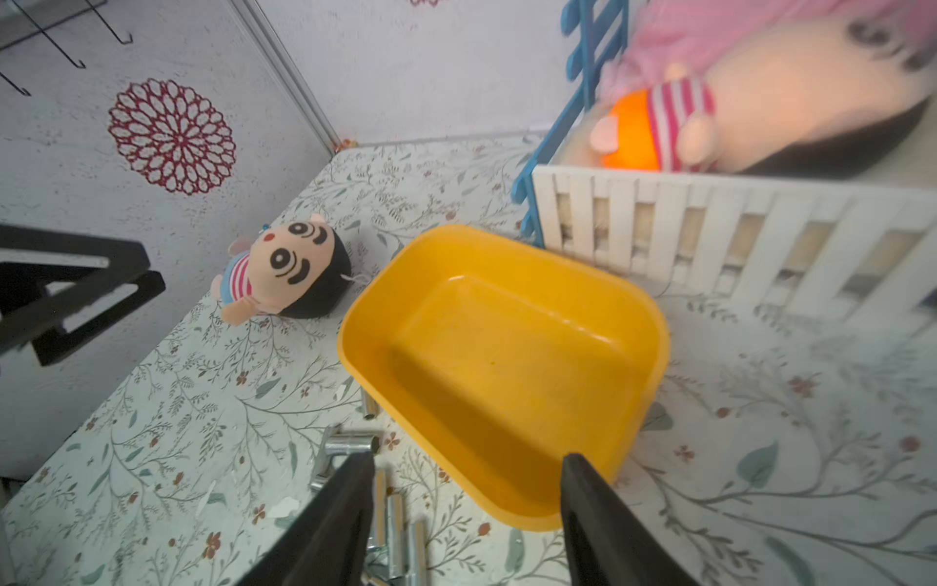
> Sharing only one half of the picture, right or left, which half would mostly leave out the plush doll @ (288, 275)?
right
> From the camera's view, would pushing the plush doll on its left side make it slide toward the toy crib?
yes
> A rope from the camera is just long enough to reach the toy crib. Would it reach the plush doll too?
no
> If both were the same real size, which would look bigger in the photo: the toy crib or the plush doll?
the toy crib
> To slide the toy crib toward the centre of the photo, which side of it should I push, right or left?
right
